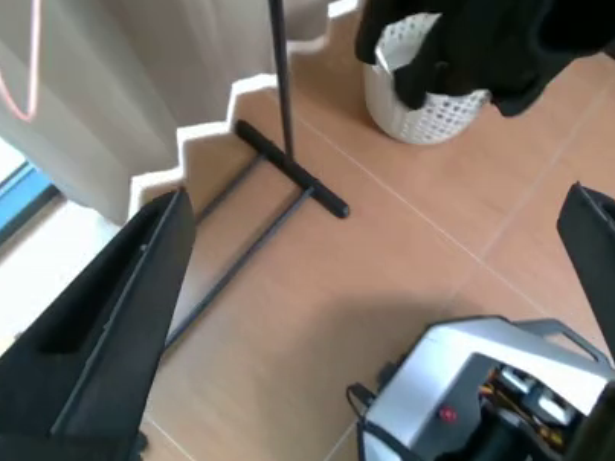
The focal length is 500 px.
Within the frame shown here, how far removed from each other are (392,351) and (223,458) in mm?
473

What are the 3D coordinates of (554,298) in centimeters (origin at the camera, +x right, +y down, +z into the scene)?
(65.9, 18.1, 128.7)

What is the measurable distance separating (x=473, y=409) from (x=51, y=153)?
0.936 metres

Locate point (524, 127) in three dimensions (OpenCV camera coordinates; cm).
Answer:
(64.4, -30.7, 143.6)

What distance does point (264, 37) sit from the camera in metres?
1.269

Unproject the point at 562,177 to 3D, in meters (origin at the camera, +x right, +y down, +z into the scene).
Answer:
(0.736, -0.153, 1.388)

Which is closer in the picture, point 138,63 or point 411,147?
point 138,63

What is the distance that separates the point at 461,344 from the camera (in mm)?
1003

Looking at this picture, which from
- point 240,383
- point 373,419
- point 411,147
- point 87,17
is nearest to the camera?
point 87,17

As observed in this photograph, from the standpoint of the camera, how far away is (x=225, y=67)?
127.6 centimetres

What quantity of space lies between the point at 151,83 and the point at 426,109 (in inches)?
24.82

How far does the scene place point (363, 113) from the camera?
144.6cm

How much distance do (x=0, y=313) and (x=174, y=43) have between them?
79.0 cm

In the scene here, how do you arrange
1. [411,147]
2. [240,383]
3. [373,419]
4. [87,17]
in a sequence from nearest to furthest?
1. [87,17]
2. [373,419]
3. [240,383]
4. [411,147]

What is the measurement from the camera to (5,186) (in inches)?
51.05

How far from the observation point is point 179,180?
1373mm

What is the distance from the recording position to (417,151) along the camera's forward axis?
4.626 ft

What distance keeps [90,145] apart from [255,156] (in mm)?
447

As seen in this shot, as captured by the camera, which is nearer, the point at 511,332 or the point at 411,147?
the point at 511,332

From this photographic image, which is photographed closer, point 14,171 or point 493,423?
point 493,423

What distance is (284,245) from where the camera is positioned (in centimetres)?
133.2

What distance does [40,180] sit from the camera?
1.304 m

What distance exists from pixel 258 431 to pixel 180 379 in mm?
226
